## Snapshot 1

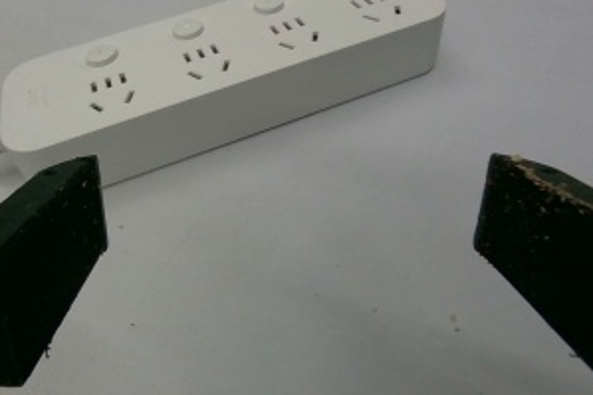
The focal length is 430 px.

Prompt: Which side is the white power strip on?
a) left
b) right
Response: a

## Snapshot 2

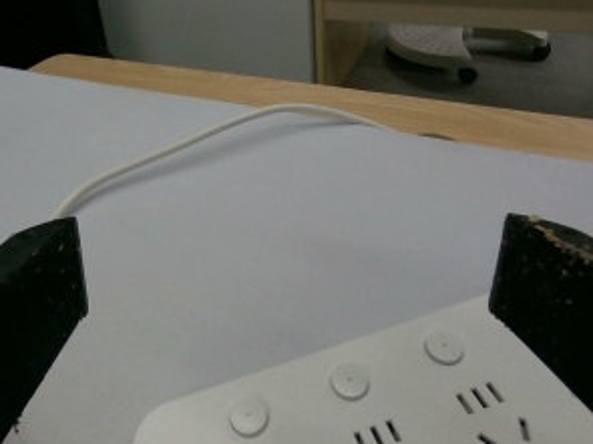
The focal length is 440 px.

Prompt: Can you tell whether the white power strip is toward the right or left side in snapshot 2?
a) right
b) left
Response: a

